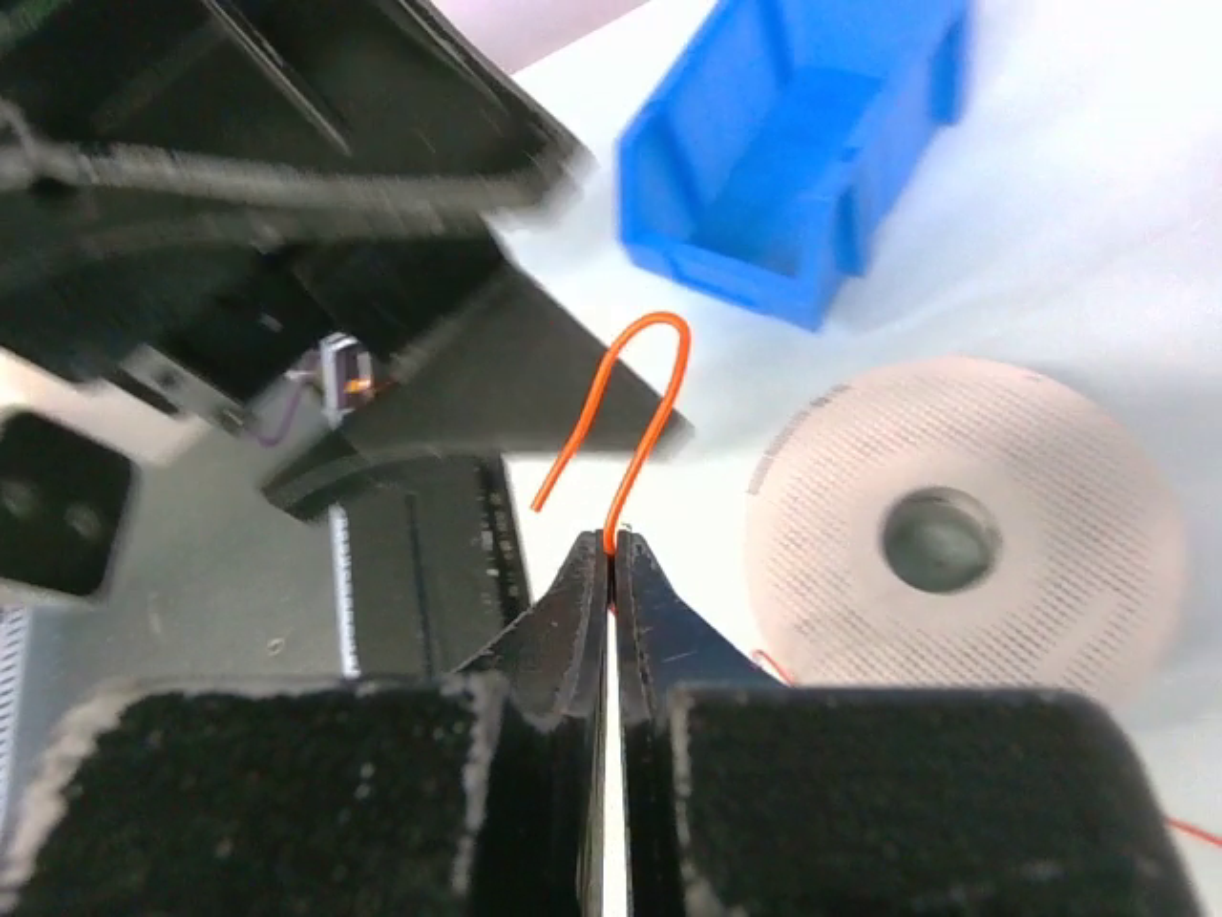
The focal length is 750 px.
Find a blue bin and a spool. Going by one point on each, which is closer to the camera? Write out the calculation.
Blue bin: at (770, 153), depth ≈ 56.6 cm
Spool: at (961, 526), depth ≈ 38.0 cm
Depths: 38.0 < 56.6
Closer: spool
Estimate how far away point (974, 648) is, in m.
0.340
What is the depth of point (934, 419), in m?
0.384
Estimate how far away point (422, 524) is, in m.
0.552
